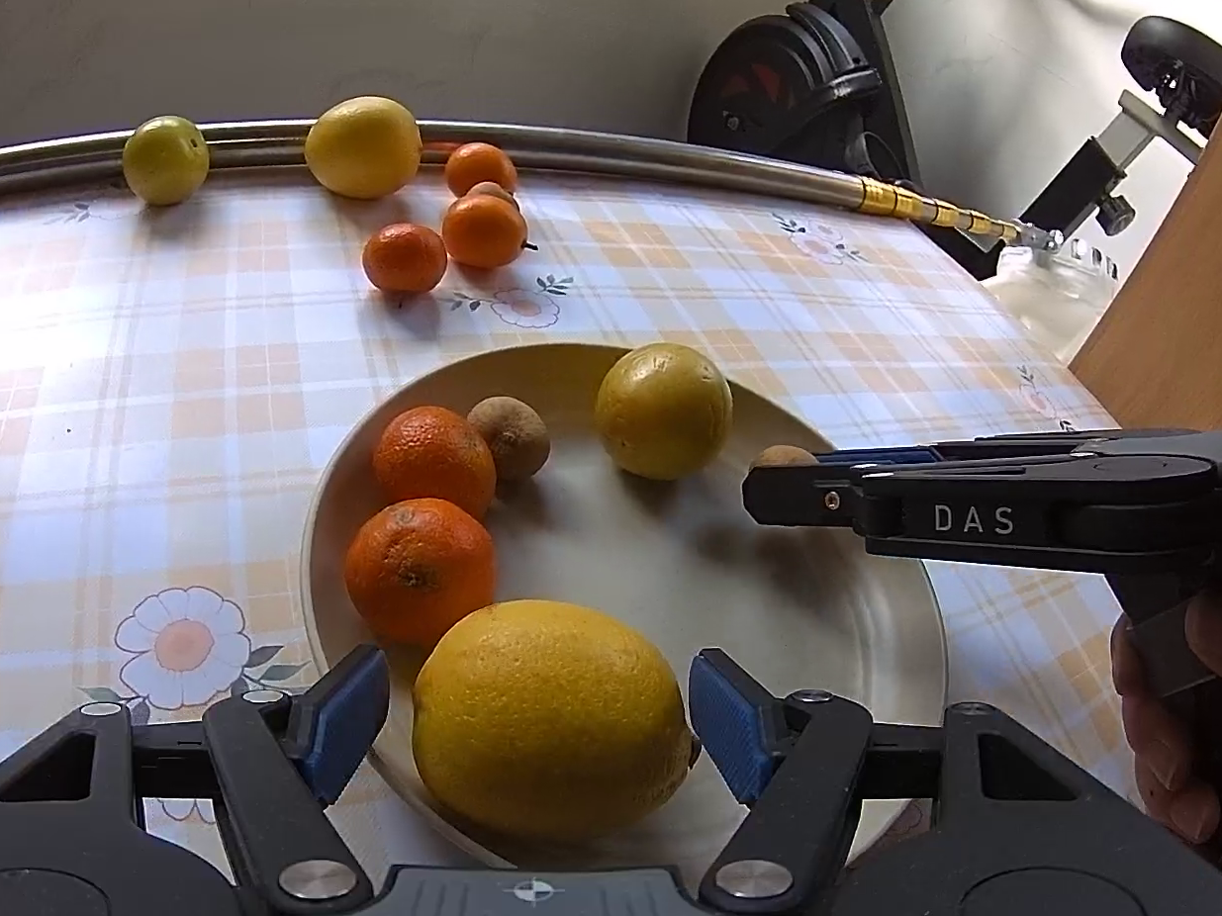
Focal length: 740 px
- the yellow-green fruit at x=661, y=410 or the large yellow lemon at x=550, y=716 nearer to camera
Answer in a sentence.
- Measured from the camera, the closer of the yellow-green fruit at x=661, y=410 and the large yellow lemon at x=550, y=716 is the large yellow lemon.
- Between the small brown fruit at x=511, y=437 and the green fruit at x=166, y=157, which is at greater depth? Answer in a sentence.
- Looking at the small brown fruit at x=511, y=437 and the green fruit at x=166, y=157, the one further back is the green fruit.
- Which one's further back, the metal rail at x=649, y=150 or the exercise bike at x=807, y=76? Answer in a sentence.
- When the metal rail at x=649, y=150 and the exercise bike at x=807, y=76 are compared by camera distance, the farther is the exercise bike.
